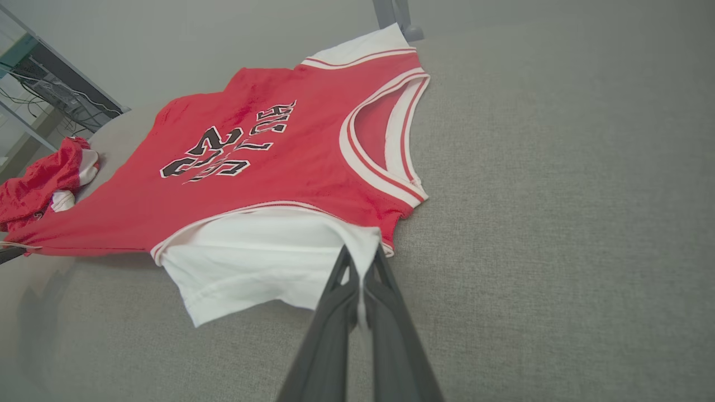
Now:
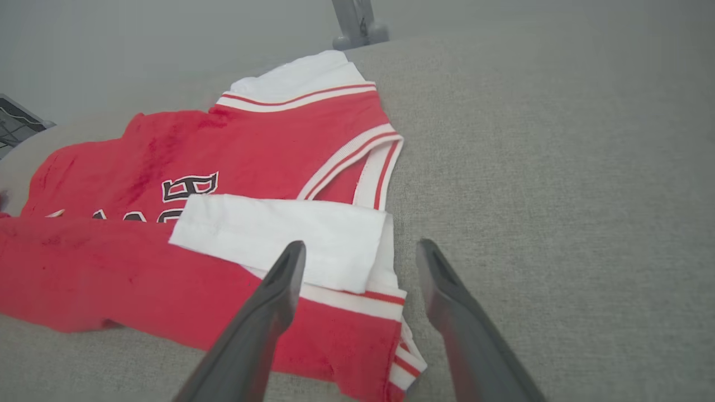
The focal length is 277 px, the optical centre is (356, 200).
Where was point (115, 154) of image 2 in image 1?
[221, 98]
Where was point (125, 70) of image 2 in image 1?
[215, 45]
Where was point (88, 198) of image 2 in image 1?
[201, 127]
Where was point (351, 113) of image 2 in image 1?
[398, 68]
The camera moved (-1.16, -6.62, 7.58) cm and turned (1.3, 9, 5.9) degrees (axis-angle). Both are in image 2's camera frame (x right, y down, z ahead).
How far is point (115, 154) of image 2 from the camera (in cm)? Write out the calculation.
In image 1: (221, 98)
Lens distortion: small
With the camera's turn undone = (221, 98) rotated by (-1.3, -9, -5.9) degrees = (153, 113)
Parallax in y = 113 - 154 = -41 px
Pixels from centre = 113 - 200 = -87 px
Depth = (focal length · move down - pixels from centre · move ahead) / parallax = (277 · (-6.62) - (-87) · 7.58) / (-41) = (-1833.74 - (-659.46)) / (-41) = -1174.28 / (-41) = 28.6 cm
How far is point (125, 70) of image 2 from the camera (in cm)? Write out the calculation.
In image 1: (215, 45)
Lens distortion: too large to triangulate
Estimated depth ≈ 65.1 cm
